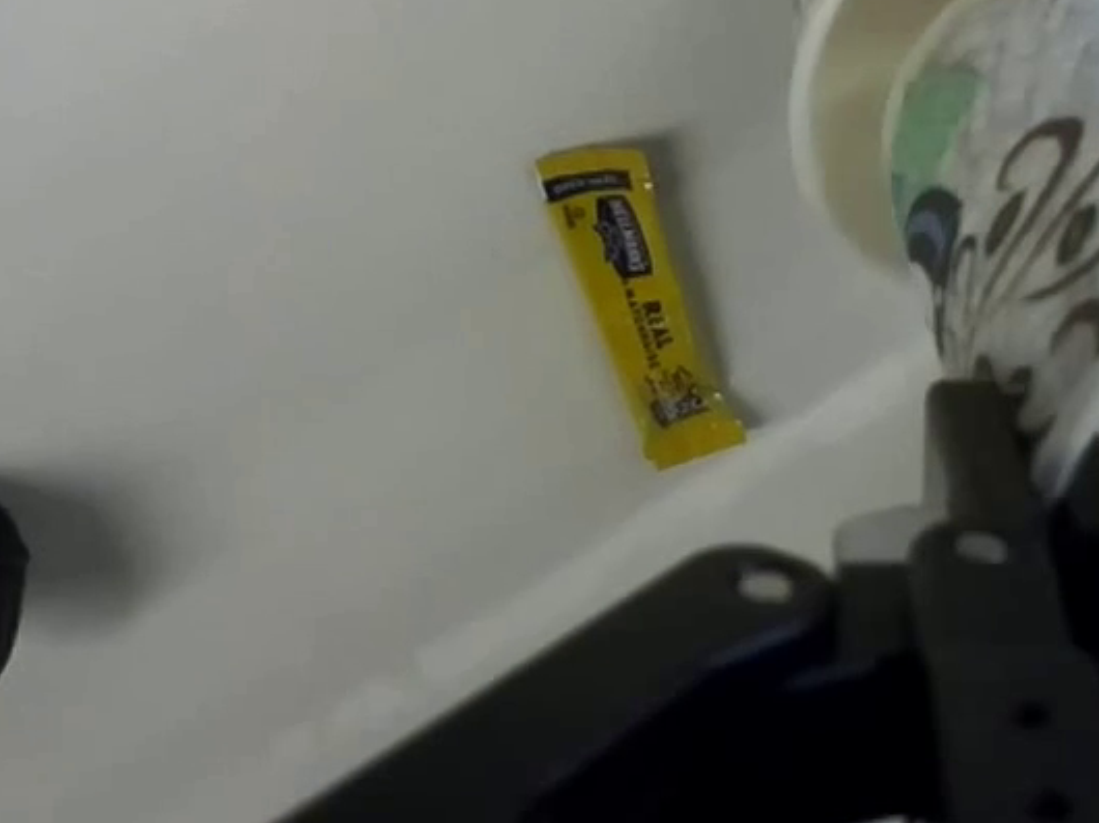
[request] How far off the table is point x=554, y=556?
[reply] 0.0 centimetres
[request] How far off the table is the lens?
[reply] 31.5 centimetres
